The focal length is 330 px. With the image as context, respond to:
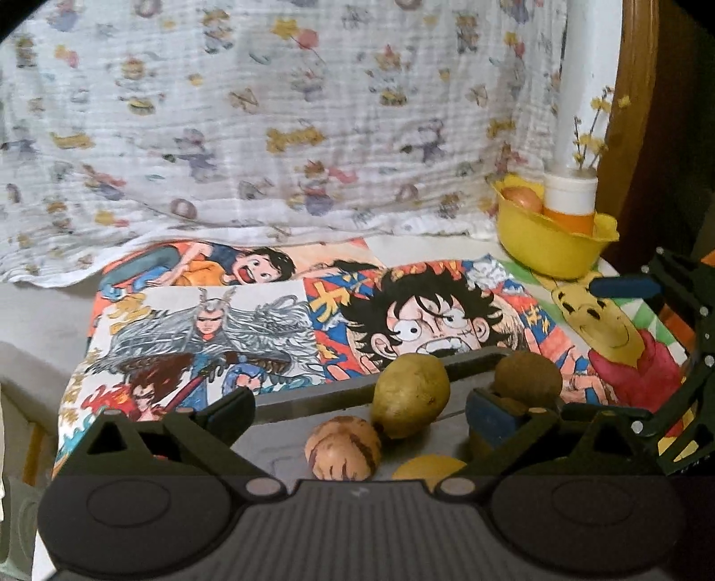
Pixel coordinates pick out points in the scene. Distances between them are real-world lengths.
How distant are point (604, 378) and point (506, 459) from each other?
31.5cm

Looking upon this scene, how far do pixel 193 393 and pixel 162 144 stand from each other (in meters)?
0.30

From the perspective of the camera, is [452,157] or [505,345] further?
[452,157]

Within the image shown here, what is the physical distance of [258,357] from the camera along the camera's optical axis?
0.29 metres

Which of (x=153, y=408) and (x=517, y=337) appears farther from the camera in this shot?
(x=517, y=337)

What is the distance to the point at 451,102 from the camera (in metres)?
0.38

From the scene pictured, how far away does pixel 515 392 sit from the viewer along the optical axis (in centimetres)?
24.9

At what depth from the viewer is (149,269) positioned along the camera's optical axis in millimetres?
363

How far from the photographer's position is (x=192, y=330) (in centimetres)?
31.3

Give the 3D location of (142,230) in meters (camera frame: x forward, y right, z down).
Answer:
(0.381, -0.307, -0.112)

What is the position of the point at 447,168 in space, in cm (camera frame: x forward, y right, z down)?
(44.9, 12.7, -21.0)

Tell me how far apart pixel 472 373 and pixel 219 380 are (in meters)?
0.23

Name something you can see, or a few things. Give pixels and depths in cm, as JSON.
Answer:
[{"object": "white-and-orange cup", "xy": [570, 204], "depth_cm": 36.1}, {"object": "reddish-orange fruit", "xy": [521, 199], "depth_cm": 42.0}]

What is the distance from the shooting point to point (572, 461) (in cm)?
6.1

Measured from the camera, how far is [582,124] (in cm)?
36.1

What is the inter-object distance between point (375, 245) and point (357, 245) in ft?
0.08

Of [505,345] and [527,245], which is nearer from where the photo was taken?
[505,345]

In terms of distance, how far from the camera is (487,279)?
1.368ft
